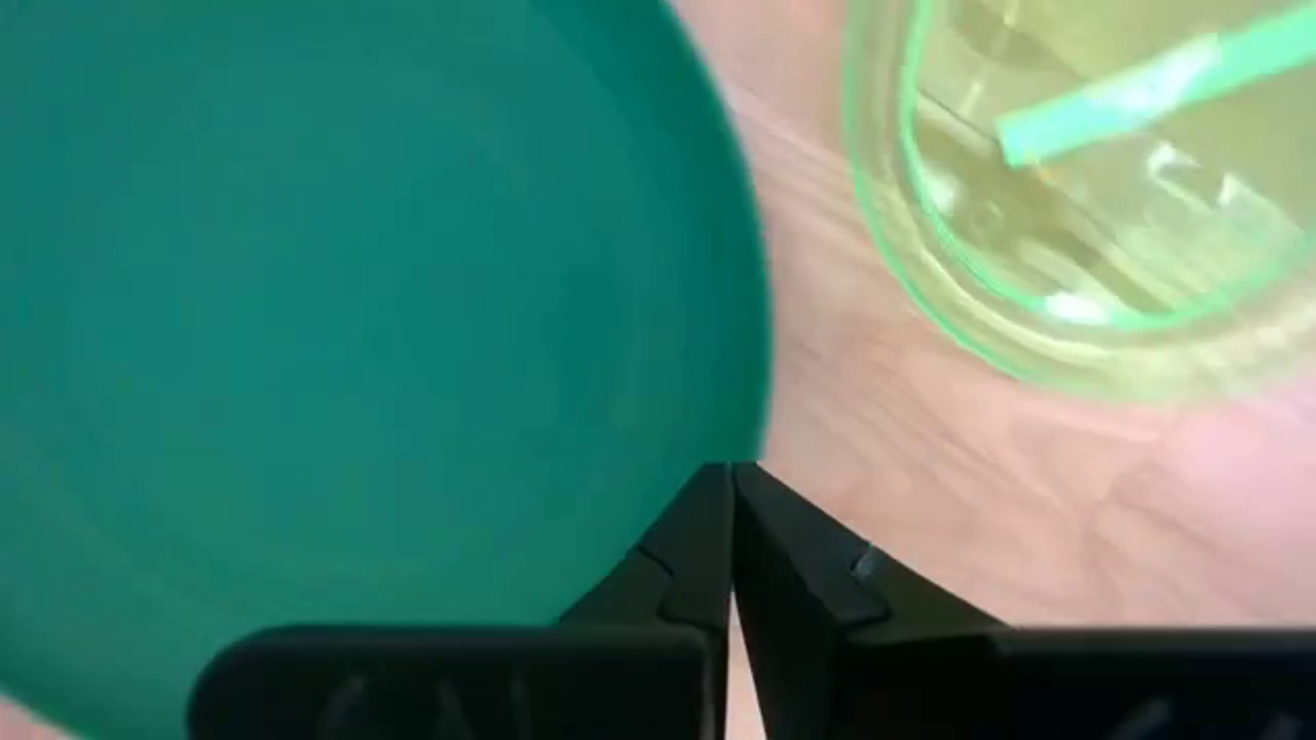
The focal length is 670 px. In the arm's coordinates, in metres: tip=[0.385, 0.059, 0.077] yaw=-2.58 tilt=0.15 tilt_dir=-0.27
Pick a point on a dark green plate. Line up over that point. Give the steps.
Dark green plate: at (385, 286)
Going straight down, the gripper lands at: (730, 367)
Gap right in the picture ≈ -0.099 m
Gap up in the picture ≈ 0.023 m
Picture right, in the arm's axes = (cos(yaw), sin(yaw)) = (cos(-2.58), sin(-2.58)) = (-0.846, -0.533)
Picture up, in the arm's axes = (-sin(yaw), cos(yaw)) = (0.533, -0.846)
Move = gap right × picture right + gap up × picture up = -0.099 × (-0.846, -0.533) + 0.023 × (0.533, -0.846) = (0.096, 0.033) m
Target = tip + move = (0.385, 0.059) + (0.096, 0.033) = (0.481, 0.092) m
Distance to move = √(0.096² + 0.033²) = 0.102 m
Lined up to begin with (within 0.02 m)? 0.102 ≥ 0.02, so no
